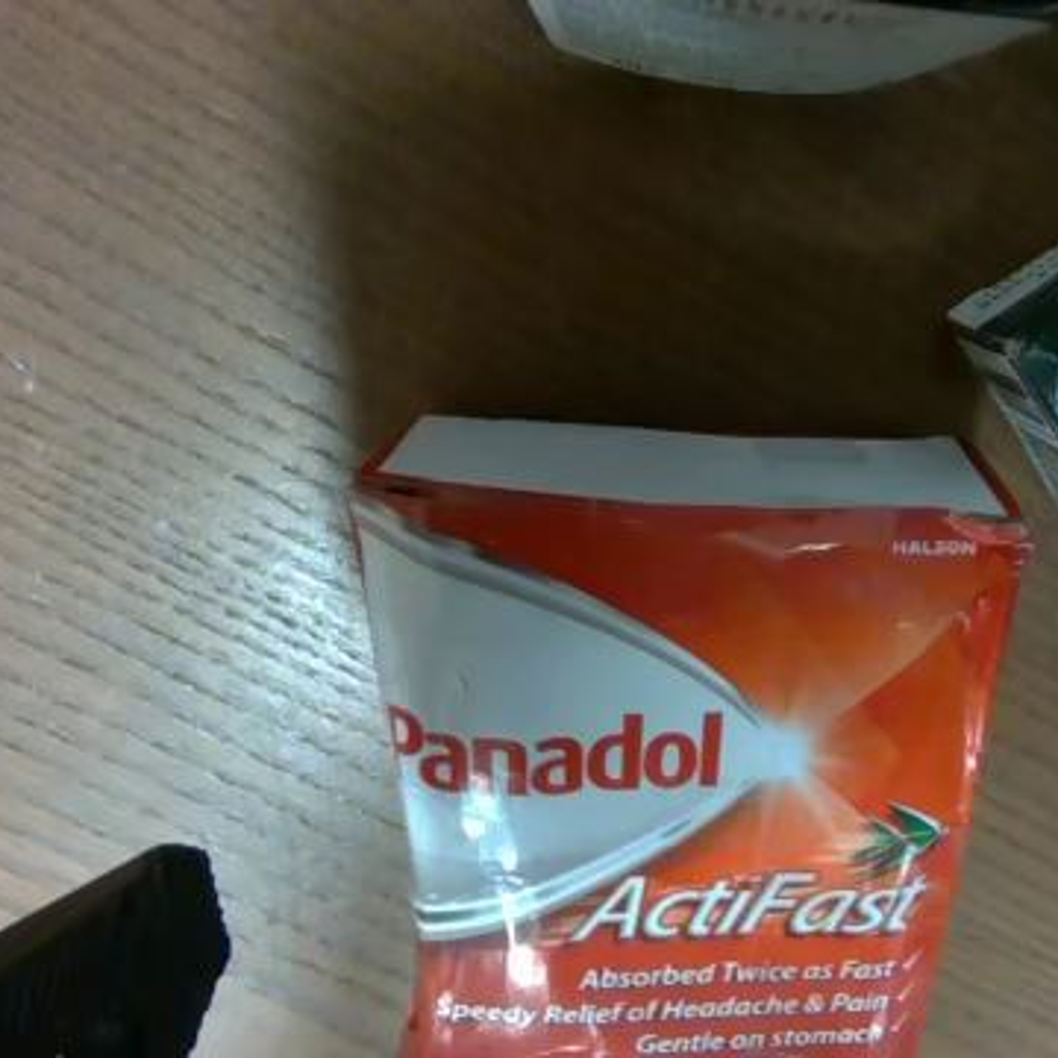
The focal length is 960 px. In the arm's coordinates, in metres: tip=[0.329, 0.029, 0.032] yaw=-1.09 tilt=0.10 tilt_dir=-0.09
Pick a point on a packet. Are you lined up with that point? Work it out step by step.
Packet: at (692, 615)
Going straight down, the gripper lands at: (640, 815)
Error right in the picture ≈ 0.005 m
Error up in the picture ≈ 0.023 m
Picture right, in the arm's axes = (cos(yaw), sin(yaw)) = (cos(-1.09), sin(-1.09)) = (0.462, -0.887)
Picture up, in the arm's axes = (-sin(yaw), cos(yaw)) = (0.887, 0.462)
Move = error right × picture right + error up × picture up = 0.005 × (0.462, -0.887) + 0.023 × (0.887, 0.462) = (0.023, 0.006) m
New position = tip + move = (0.329, 0.029) + (0.023, 0.006) = (0.352, 0.035) m
Distance to move = √(0.023² + 0.006²) = 0.024 m
Lined up (within 0.02 m)? 0.024 ≥ 0.02, so no
